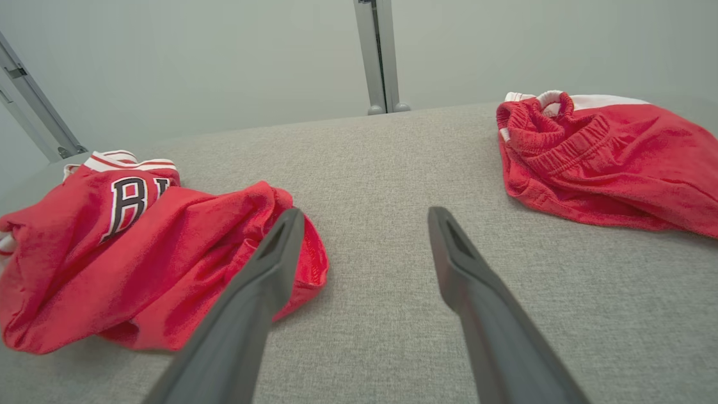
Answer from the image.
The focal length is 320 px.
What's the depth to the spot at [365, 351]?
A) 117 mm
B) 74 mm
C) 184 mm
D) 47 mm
C

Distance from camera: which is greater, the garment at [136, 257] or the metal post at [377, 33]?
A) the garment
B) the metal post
B

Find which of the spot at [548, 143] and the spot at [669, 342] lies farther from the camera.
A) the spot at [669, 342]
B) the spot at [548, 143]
B

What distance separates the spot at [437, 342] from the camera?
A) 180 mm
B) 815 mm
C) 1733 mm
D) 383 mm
A

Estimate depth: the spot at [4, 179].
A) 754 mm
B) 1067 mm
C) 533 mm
A

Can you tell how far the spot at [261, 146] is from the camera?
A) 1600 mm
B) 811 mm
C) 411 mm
C

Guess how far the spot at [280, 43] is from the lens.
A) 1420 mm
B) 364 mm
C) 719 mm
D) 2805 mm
C

